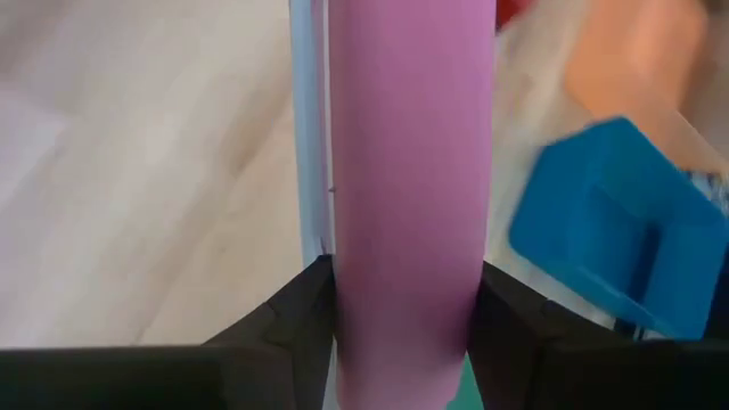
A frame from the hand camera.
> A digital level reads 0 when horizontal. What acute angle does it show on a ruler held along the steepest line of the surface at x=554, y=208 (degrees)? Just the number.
85
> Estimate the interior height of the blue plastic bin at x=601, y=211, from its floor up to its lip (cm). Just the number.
6.3
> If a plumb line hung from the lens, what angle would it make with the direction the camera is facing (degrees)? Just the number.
23
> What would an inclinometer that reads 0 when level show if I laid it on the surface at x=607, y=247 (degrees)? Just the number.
4
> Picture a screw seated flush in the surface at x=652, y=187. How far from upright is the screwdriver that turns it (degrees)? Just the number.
82
